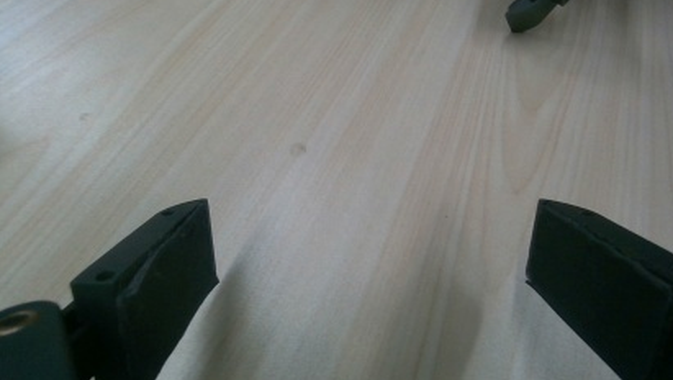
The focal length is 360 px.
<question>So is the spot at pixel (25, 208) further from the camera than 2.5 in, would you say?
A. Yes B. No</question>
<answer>A.</answer>
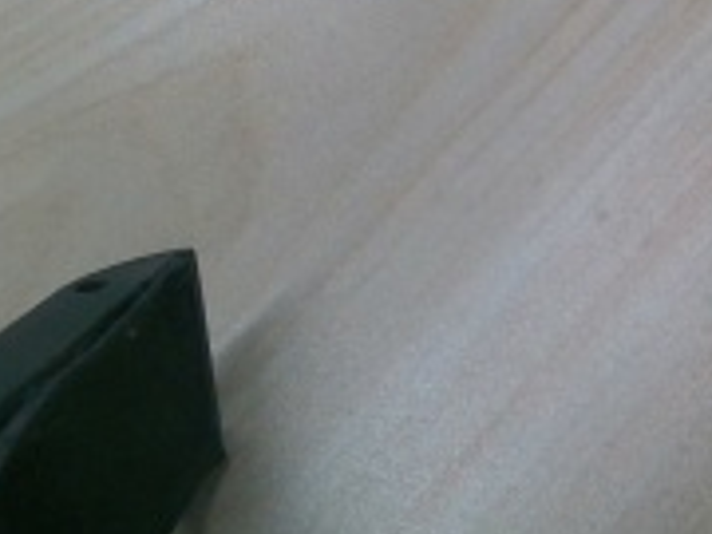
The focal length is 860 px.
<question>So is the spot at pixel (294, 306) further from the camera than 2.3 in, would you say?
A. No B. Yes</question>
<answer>B.</answer>
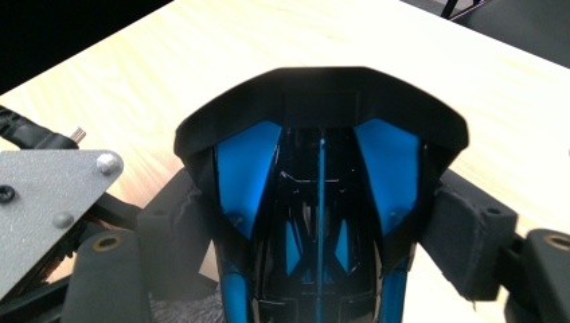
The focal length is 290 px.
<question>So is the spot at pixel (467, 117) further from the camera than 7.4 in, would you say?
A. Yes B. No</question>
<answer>A.</answer>
